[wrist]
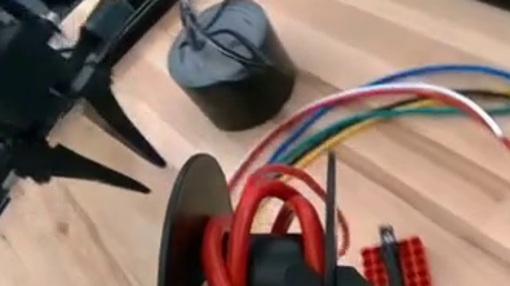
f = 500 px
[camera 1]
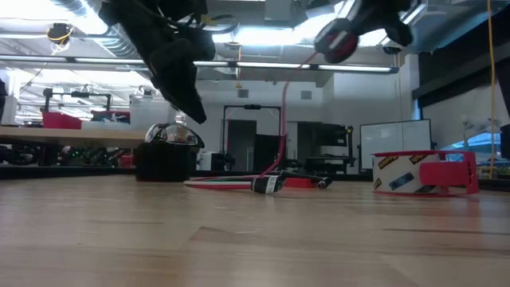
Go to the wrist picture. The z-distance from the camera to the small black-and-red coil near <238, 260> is 11.5 centimetres.
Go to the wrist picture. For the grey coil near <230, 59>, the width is 13.2 centimetres.
